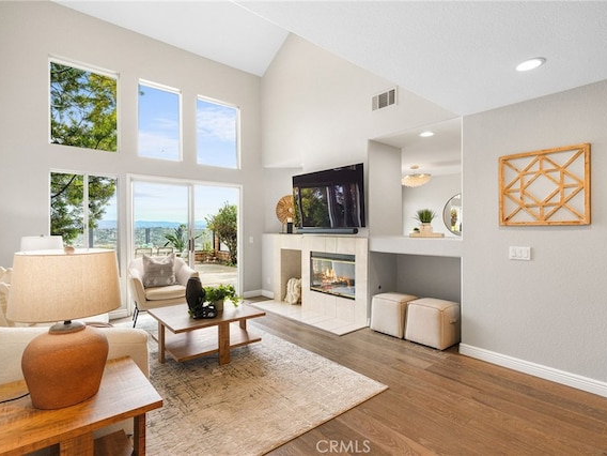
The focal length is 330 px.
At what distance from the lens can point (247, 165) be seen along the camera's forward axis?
628cm

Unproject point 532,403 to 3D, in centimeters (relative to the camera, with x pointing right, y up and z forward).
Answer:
(172, -131, 245)

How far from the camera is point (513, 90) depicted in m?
2.72

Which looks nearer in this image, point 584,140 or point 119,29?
point 584,140

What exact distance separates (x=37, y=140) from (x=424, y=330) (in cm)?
534

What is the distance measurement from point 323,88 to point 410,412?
4454mm

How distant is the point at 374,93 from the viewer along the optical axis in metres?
4.31

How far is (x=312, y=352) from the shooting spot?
345cm

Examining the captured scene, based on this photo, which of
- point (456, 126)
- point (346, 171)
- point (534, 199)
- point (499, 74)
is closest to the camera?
point (499, 74)

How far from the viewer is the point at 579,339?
2663 millimetres

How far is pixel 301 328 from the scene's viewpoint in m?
4.30

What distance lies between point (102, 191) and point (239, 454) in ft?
14.0

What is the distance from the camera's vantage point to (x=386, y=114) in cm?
417

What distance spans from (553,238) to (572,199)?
1.14 feet

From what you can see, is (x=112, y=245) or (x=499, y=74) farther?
(x=112, y=245)

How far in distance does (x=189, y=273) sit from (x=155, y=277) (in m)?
0.44

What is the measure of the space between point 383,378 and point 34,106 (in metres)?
5.29

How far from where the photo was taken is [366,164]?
4435 millimetres

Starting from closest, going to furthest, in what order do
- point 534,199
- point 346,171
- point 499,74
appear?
point 499,74 < point 534,199 < point 346,171

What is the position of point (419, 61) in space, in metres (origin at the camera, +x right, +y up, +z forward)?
(0.79, 1.14, 2.24)

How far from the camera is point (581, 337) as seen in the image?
2653 millimetres

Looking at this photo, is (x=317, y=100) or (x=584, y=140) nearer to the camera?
(x=584, y=140)

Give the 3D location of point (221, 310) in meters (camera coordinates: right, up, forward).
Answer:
(-0.84, -0.85, 3.34)
